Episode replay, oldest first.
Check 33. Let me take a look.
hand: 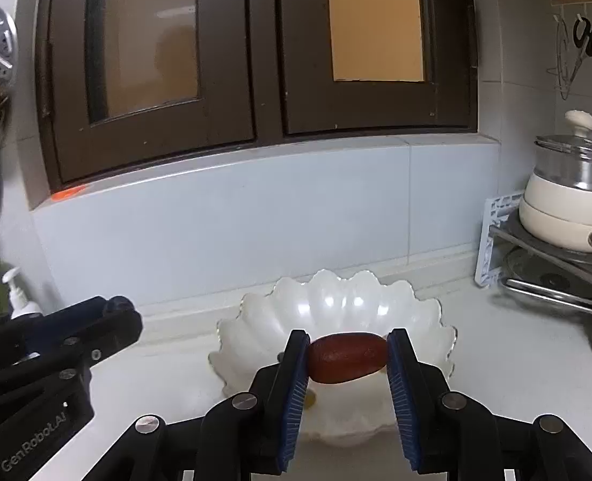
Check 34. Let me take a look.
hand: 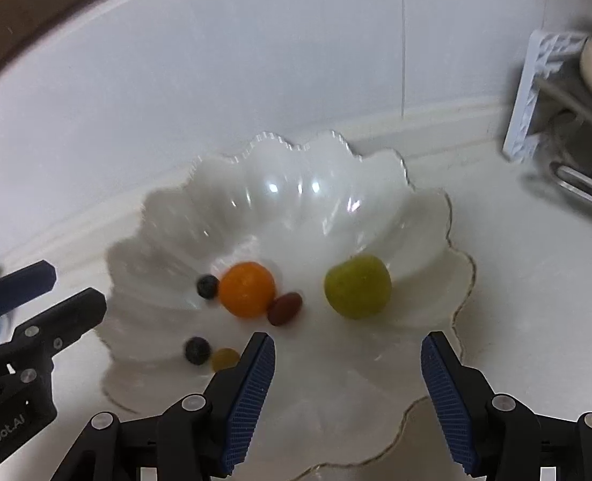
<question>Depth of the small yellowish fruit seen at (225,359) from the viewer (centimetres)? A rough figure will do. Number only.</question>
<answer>23</answer>
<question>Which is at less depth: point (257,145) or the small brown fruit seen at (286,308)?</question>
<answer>small brown fruit seen at (286,308)</answer>
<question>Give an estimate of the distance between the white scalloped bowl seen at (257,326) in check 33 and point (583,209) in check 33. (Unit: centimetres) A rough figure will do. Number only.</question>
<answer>47</answer>
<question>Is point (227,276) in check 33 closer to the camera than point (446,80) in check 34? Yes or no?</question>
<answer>no</answer>
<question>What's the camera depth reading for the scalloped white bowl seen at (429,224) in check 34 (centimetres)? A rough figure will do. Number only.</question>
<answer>23</answer>
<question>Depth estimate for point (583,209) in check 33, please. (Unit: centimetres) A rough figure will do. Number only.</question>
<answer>30</answer>
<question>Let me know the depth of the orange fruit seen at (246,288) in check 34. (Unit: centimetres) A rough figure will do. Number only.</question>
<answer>25</answer>
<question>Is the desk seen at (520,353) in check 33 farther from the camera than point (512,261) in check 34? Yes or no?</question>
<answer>yes</answer>
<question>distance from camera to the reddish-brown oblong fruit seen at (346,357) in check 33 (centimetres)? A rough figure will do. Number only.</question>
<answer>11</answer>
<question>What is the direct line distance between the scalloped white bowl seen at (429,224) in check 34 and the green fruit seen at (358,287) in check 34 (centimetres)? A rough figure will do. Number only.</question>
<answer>7</answer>
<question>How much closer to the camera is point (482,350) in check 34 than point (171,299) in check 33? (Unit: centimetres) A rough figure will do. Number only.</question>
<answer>27</answer>
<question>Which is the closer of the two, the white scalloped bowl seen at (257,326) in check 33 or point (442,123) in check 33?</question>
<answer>white scalloped bowl seen at (257,326) in check 33</answer>
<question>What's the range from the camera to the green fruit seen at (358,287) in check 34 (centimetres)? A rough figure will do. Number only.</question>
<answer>22</answer>
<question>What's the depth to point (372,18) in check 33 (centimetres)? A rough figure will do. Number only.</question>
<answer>44</answer>
